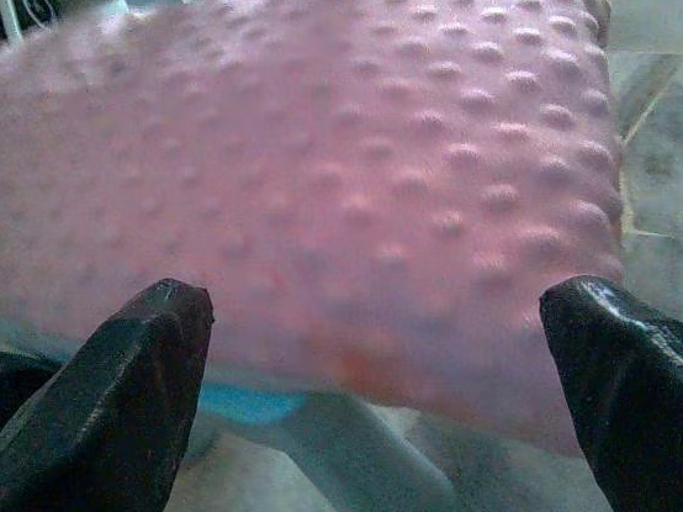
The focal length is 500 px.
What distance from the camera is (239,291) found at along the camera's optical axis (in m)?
0.168

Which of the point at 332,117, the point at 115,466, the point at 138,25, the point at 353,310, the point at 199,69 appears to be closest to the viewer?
the point at 115,466

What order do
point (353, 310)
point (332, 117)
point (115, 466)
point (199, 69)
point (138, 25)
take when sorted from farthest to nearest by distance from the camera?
point (138, 25)
point (199, 69)
point (332, 117)
point (353, 310)
point (115, 466)

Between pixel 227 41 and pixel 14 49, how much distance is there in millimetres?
185

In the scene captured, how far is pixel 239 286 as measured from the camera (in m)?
0.168

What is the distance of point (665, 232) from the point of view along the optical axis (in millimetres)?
550

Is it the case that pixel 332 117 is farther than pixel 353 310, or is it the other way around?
pixel 332 117

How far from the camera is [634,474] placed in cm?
7.3

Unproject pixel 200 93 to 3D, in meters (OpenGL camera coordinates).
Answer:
(-0.065, 0.074, -0.230)

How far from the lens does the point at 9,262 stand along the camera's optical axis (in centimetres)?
21.9

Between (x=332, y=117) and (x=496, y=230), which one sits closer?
(x=496, y=230)

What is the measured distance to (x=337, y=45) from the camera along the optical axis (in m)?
0.225

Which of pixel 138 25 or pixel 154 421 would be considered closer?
pixel 154 421

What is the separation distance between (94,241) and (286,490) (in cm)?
38.6

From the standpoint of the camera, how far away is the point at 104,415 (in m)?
0.060

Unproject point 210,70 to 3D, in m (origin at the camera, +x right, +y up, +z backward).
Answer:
(-0.063, 0.088, -0.239)

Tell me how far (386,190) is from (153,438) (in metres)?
0.115

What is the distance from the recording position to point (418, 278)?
0.150m

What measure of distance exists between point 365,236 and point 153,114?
13.4 centimetres

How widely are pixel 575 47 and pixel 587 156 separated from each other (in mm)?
63

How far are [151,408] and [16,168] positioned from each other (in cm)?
22.9

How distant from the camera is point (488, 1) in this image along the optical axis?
0.746 ft

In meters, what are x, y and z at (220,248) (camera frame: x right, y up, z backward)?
(-0.043, 0.003, -0.177)
